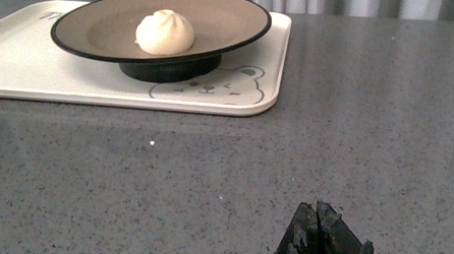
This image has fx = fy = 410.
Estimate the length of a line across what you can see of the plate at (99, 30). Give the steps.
Physical size ≈ 20.0 cm
Edge pixels: (52, 36), (260, 36)
Apparent size = 260 - 52 = 208 px
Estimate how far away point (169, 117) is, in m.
0.364
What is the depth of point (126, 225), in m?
0.254
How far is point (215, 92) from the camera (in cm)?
40.0
